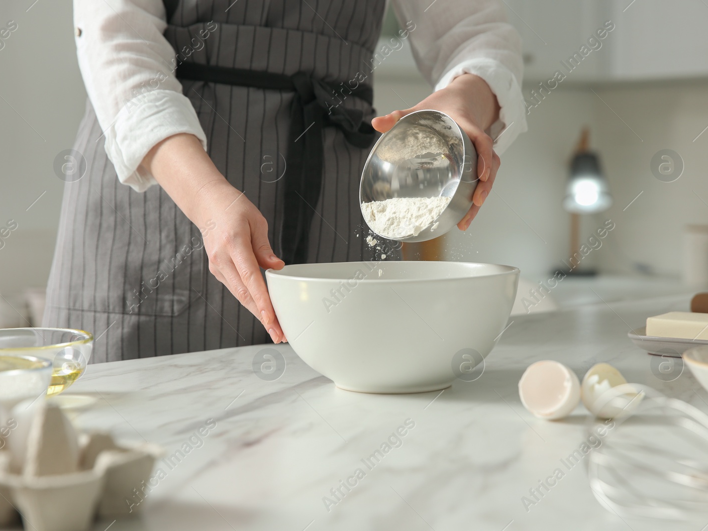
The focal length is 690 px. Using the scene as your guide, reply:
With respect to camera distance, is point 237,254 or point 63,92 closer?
point 237,254

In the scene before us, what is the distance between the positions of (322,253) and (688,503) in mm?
693

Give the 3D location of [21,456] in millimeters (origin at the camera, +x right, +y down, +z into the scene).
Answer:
(-155, 89, 323)

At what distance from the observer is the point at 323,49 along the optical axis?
967 mm

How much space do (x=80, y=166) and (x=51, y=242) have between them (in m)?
1.37

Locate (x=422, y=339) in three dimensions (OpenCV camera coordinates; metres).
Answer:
(0.05, 0.06, 0.53)

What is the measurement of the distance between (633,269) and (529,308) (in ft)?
6.10

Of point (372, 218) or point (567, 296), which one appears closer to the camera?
point (372, 218)

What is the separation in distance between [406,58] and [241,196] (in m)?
1.81

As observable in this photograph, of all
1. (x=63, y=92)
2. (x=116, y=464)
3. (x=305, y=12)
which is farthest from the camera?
(x=63, y=92)

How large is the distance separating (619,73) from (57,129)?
2.18 meters

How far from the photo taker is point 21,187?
2165mm

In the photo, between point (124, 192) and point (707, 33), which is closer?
point (124, 192)

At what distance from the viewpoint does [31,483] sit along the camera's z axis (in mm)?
308

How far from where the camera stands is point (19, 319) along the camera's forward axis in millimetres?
2049

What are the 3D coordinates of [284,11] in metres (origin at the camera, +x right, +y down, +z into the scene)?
(-0.09, -0.35, 0.93)

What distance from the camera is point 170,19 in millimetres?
925

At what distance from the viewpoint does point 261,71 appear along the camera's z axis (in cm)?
94

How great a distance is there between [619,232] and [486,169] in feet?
8.63

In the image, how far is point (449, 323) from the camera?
1.77ft

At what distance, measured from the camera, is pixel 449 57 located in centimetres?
105

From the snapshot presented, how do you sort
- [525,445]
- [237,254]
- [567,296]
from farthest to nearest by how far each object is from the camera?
[567,296] → [237,254] → [525,445]

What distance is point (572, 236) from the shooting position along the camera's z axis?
122 inches
